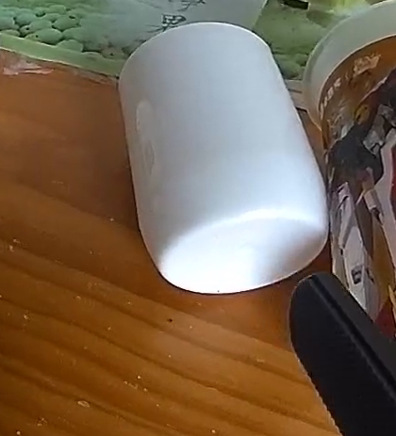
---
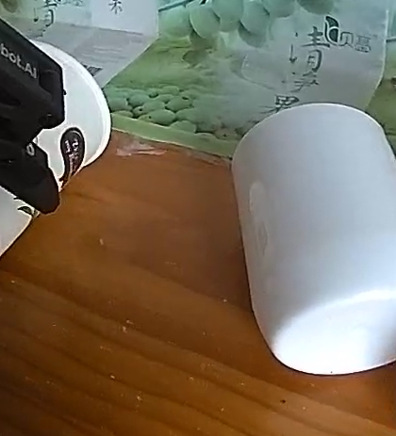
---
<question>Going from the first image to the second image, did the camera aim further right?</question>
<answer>no</answer>
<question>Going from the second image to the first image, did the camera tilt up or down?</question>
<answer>down</answer>
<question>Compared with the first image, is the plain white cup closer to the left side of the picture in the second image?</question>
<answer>no</answer>
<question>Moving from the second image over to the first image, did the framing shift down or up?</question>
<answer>down</answer>
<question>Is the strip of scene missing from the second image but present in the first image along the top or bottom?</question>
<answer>bottom</answer>
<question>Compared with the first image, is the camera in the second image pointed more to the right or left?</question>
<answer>left</answer>
